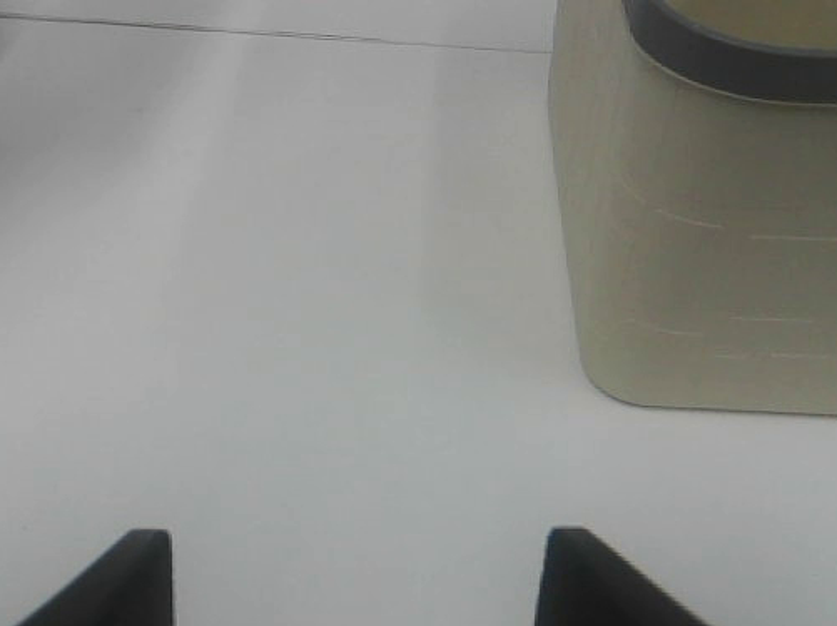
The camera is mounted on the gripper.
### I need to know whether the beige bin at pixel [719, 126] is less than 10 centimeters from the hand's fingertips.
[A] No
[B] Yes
A

